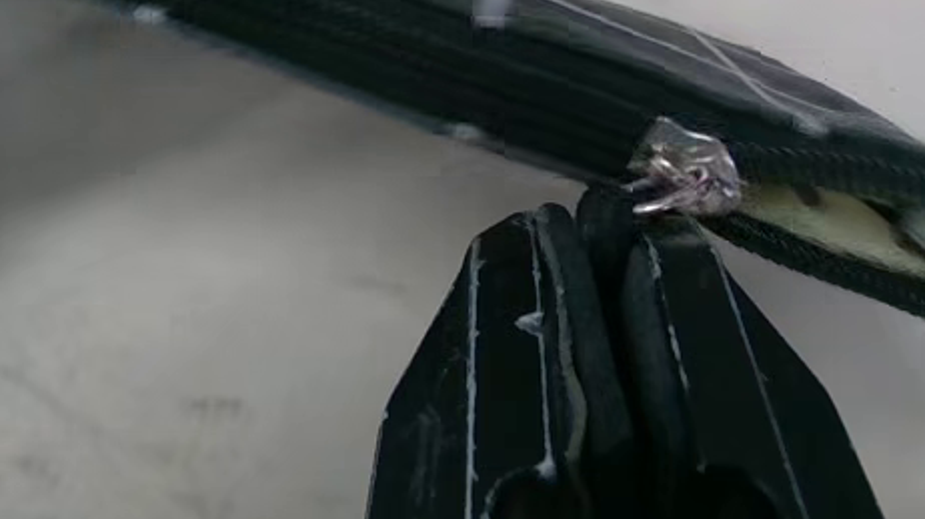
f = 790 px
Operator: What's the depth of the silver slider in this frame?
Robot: 3 in, roughly.
